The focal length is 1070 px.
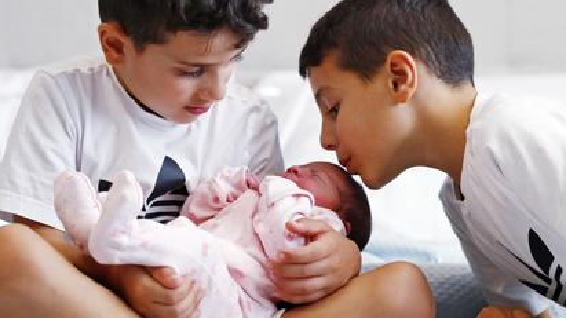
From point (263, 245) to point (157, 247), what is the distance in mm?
178

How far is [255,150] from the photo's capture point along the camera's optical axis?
144 centimetres

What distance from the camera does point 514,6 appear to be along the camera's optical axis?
2.44 meters

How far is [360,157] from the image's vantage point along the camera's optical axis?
4.28 ft

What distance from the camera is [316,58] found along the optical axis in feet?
4.39

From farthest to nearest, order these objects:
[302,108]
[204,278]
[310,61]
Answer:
[302,108], [310,61], [204,278]

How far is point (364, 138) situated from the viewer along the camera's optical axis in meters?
1.29

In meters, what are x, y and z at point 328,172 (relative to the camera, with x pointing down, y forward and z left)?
(0.02, 1.35, -0.06)

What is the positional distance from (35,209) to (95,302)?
27 cm

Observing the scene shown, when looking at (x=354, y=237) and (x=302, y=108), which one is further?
(x=302, y=108)

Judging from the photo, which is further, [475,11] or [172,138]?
[475,11]

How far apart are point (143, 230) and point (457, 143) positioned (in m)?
0.40

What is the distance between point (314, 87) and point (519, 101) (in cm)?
28

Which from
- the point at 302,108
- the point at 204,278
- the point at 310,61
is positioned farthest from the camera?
the point at 302,108

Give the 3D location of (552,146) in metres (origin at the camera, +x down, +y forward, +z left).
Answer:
(-0.01, 1.11, -0.28)

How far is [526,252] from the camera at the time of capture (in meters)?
1.21

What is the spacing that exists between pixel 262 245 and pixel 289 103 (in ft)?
3.18

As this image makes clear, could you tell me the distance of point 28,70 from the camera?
2.33 m

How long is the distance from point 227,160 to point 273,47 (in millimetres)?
1092

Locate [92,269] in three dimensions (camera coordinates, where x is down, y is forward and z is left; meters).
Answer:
(0.12, 1.15, 0.20)

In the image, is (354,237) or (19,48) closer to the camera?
(354,237)

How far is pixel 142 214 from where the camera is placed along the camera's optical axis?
4.50 feet

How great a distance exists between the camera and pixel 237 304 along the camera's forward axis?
3.82ft
